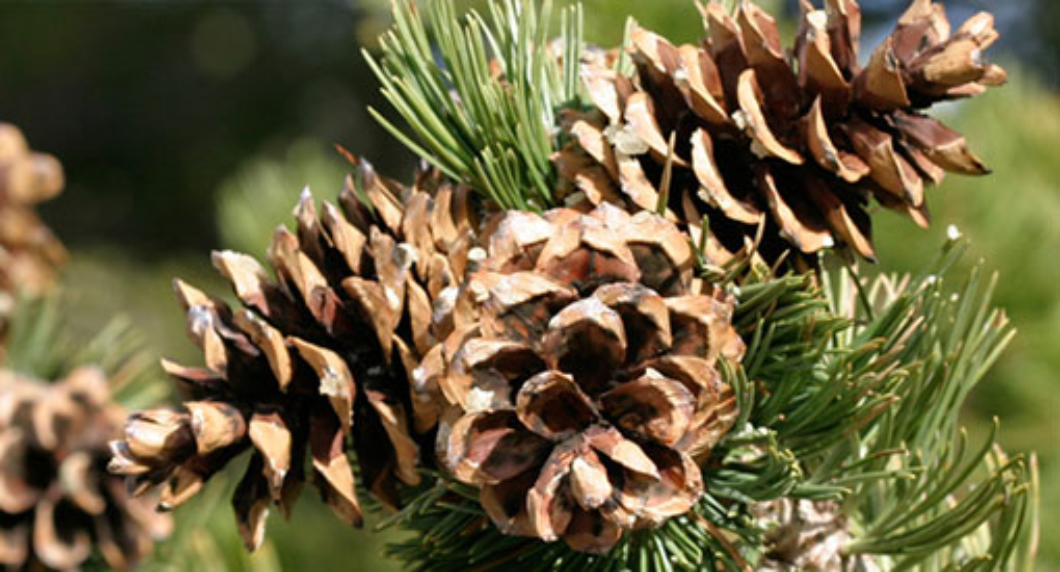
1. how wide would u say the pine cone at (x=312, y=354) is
Roughly 2.0 in.
